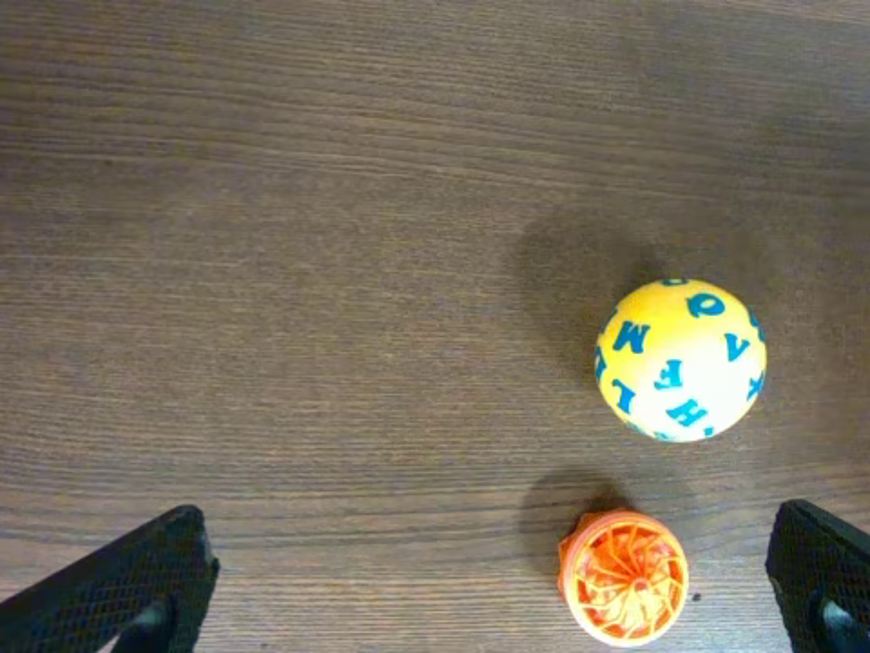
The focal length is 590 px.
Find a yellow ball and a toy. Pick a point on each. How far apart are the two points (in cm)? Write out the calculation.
Yellow ball: pixel (682, 354), depth: about 21.1 cm
Toy: pixel (622, 554), depth: about 23.8 cm
Offset across the image: about 8.4 cm
Depth offset = 23.8 - 21.1 = 2.7 cm
Straight-line distance = sqrt(offset across the image^2 + depth offset^2) = sqrt(8.4^2 + 2.7^2) = 8.8 cm
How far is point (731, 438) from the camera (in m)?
0.276
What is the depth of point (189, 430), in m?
0.245
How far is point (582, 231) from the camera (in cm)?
28.0
